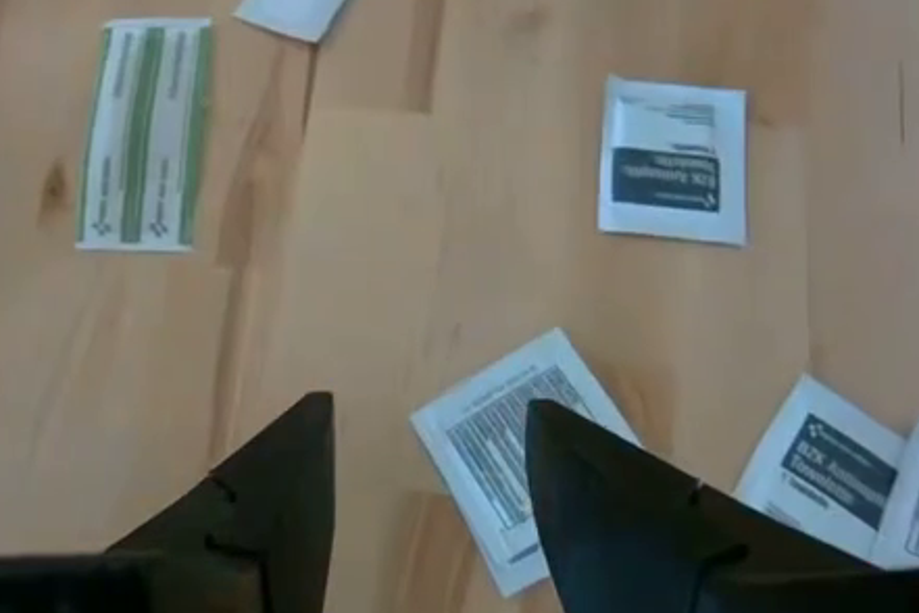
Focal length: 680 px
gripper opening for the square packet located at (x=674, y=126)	0.05 m
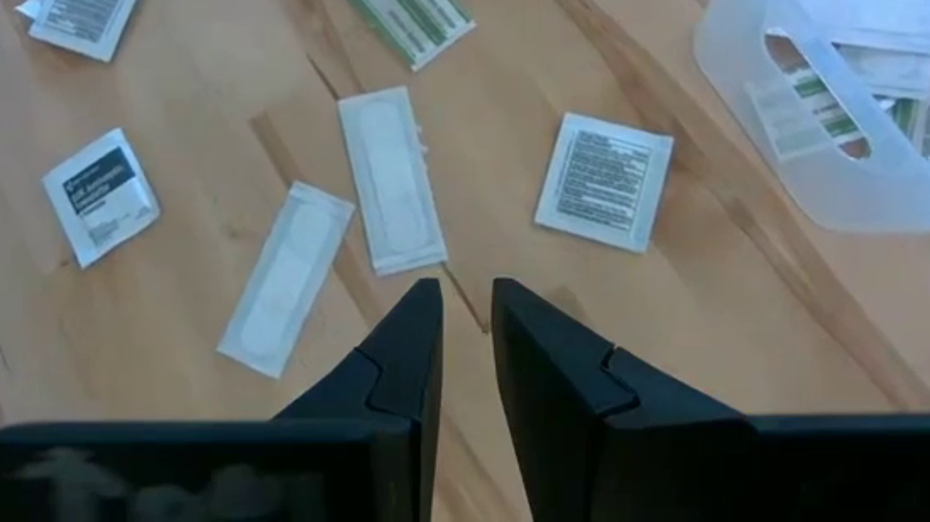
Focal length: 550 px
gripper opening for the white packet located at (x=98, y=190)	0.05 m
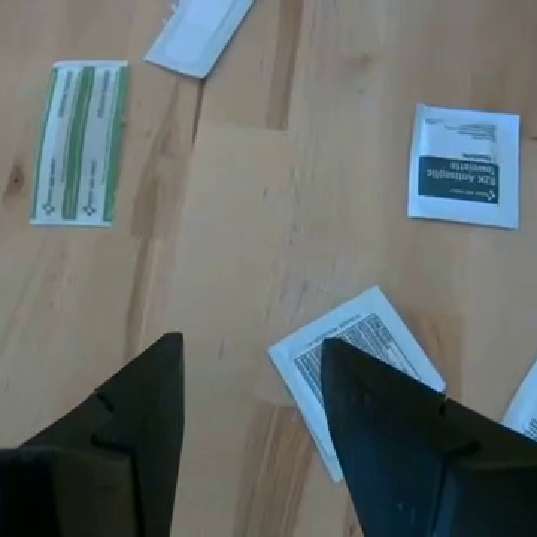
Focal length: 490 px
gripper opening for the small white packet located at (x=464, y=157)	0.05 m
